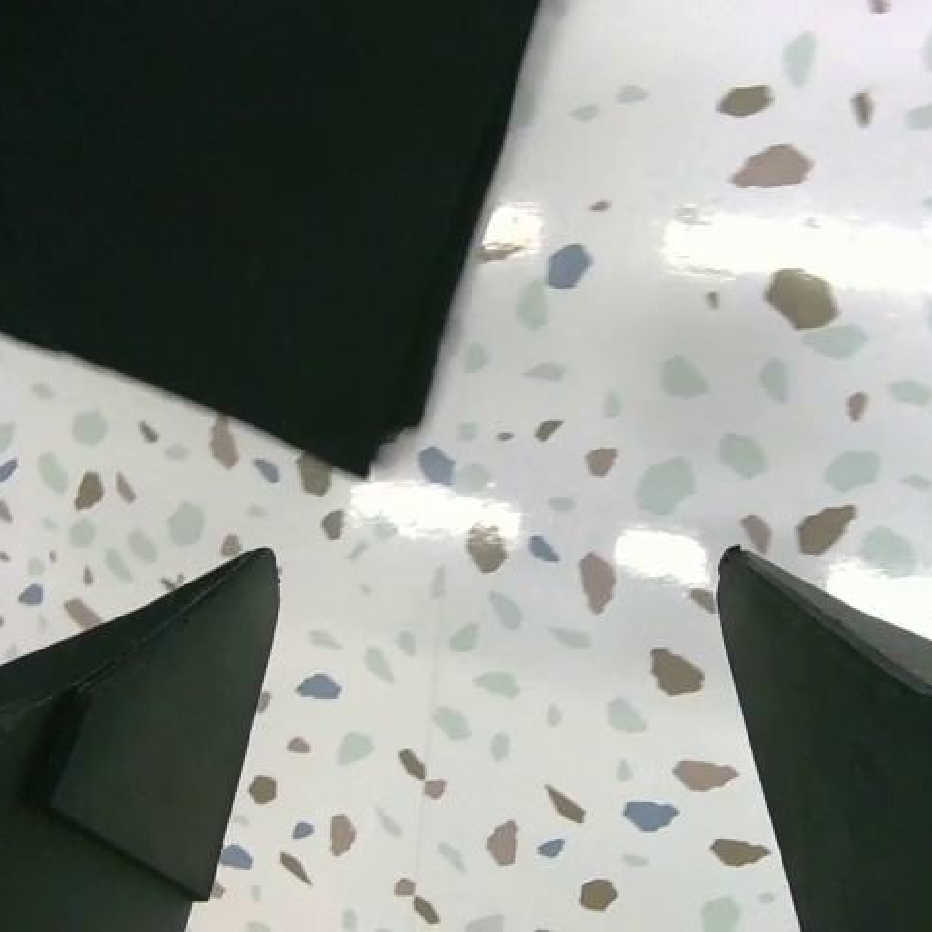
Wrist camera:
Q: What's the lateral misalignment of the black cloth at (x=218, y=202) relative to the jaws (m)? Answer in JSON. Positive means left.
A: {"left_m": 0.101}
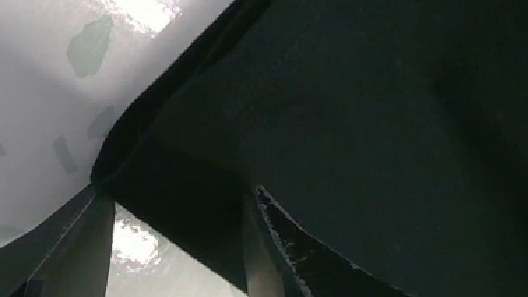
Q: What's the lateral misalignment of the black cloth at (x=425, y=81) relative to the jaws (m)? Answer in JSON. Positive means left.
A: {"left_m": -0.082}
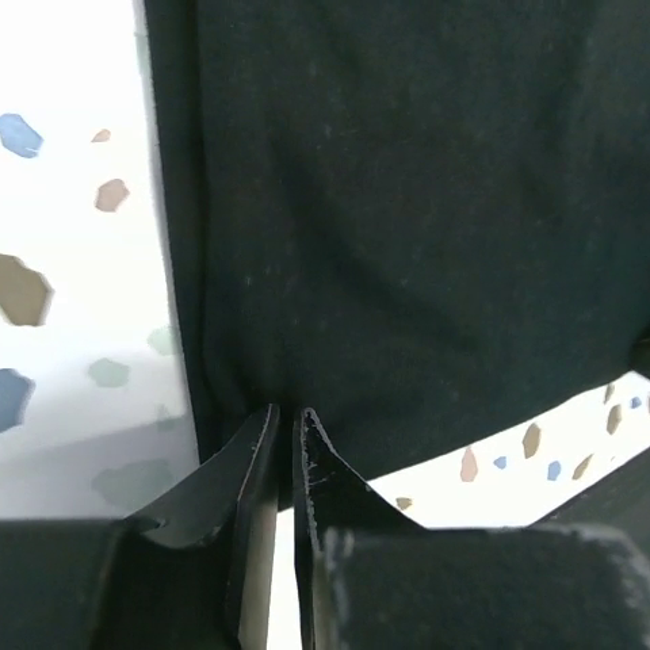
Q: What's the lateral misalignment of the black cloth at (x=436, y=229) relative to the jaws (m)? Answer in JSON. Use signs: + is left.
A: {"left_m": -0.048}
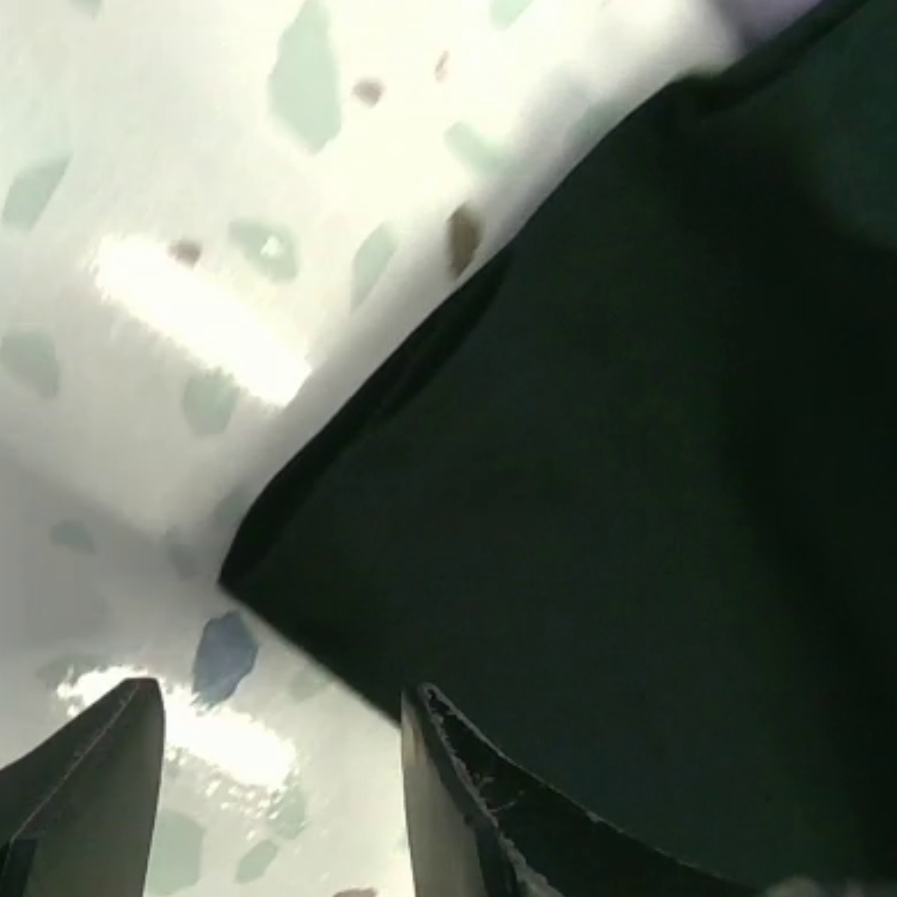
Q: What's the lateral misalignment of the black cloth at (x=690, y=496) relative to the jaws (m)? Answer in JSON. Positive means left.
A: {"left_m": -0.090}
